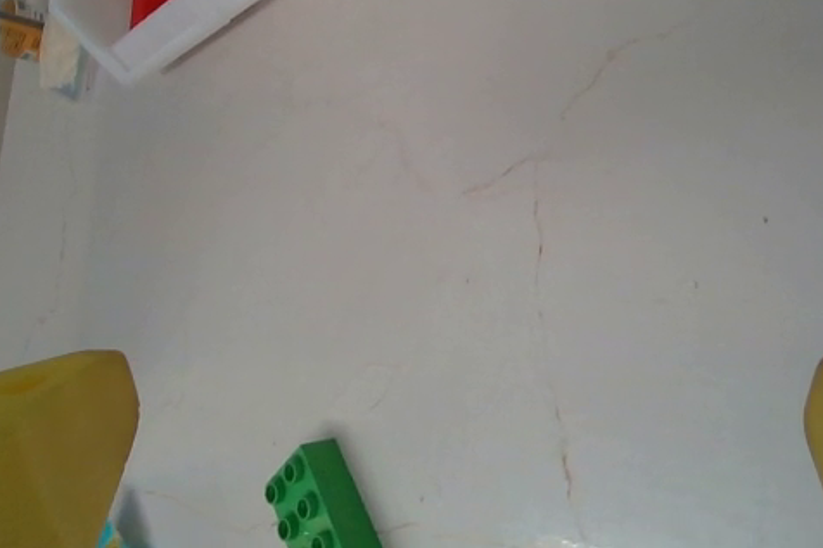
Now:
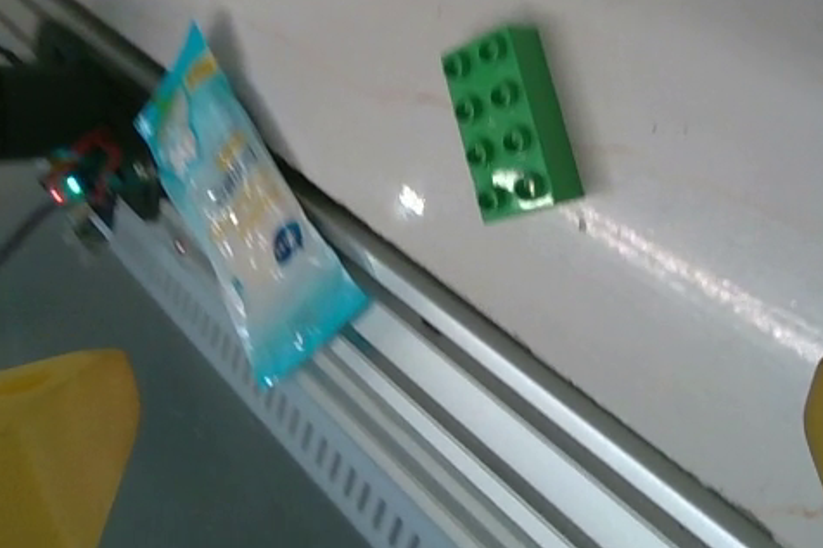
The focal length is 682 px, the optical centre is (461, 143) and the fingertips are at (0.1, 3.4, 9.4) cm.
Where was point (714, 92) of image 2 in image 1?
[448, 456]
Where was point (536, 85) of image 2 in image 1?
[337, 489]
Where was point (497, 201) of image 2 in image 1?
out of view
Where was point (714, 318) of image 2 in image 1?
out of view
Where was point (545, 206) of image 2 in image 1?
out of view
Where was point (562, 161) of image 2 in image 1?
out of view
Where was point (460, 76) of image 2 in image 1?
[278, 499]
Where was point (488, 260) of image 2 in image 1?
out of view
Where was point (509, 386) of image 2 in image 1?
out of view
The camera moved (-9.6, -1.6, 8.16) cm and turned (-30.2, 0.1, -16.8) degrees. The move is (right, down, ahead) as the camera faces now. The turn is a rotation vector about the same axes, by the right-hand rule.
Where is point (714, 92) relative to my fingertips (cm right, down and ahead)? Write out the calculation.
Same point in image 1: (448, 456)
Lens distortion: small
With the camera's turn undone = (448, 456) rotated by (30.2, -0.1, 16.8) degrees = (416, 66)
Disparity in x = 416 - 714 = -298 px
Pixels from centre = 416 - 461 = -45 px
Depth = (focal length * move right - pixels from centre * move ahead) / disparity = (682 * (-9.6) - (-45) * 8.16) / (-298) = (-6547.2 - (-367.2)) / (-298) = -6180 / (-298) = 20.7 cm
Right of the camera = (x - centre x) * depth / focal length = (714 - 461) * 20.7 / 682 = 7.7 cm
Down from the camera = (y - centre y) * depth / focal length = (92 - 143) * 20.7 / 682 = -1.5 cm
Offset = (right, down, depth) - fingertips = (7.7, -1.5, 20.7) - (0.1, 3.4, 9.4) = (7.6, -4.9, 11.3) cm
Between the fingers? no
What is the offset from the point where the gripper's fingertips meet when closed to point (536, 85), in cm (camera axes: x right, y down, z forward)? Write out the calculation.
Same point in image 1: (337, 489)
Lens distortion: small
With the camera's turn undone = (337, 489) rotated by (30.2, -0.1, 16.8) degrees = (312, 64)
Disparity in x = 312 - 536 = -224 px
Pixels from centre = 312 - 461 = -149 px
Depth = (focal length * move right - pixels from centre * move ahead) / disparity = (682 * (-9.6) - (-149) * 8.16) / (-224) = (-6547.2 - (-1215.84)) / (-224) = -5331.36 / (-224) = 23.8 cm
Right of the camera = (x - centre x) * depth / focal length = (536 - 461) * 23.8 / 682 = 2.6 cm
Down from the camera = (y - centre y) * depth / focal length = (85 - 143) * 23.8 / 682 = -2.0 cm
Offset = (right, down, depth) - fingertips = (2.6, -2.0, 23.8) - (0.1, 3.4, 9.4) = (2.5, -5.4, 14.4) cm
Between the fingers? no
